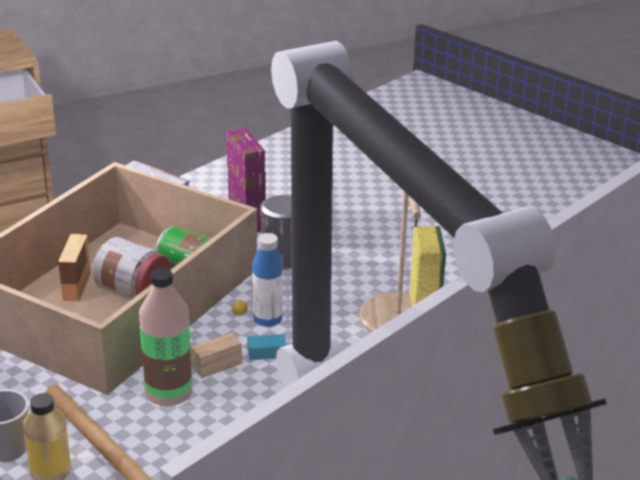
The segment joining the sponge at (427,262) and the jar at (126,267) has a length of 54 cm.
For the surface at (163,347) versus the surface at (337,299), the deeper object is the surface at (337,299).
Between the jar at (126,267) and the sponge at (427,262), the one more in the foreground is the sponge.
